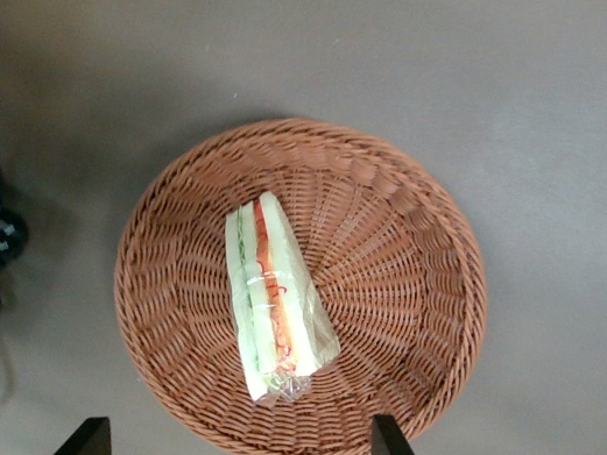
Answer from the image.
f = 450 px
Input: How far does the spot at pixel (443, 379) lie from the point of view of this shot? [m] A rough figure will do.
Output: 0.36 m
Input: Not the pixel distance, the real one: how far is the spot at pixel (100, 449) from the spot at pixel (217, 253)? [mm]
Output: 258 mm
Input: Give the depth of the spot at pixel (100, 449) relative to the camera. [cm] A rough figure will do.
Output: 13 cm
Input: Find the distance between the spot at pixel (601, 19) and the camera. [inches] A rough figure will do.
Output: 13 in
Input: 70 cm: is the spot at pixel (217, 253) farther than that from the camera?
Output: no
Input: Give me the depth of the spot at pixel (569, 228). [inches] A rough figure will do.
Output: 15 in
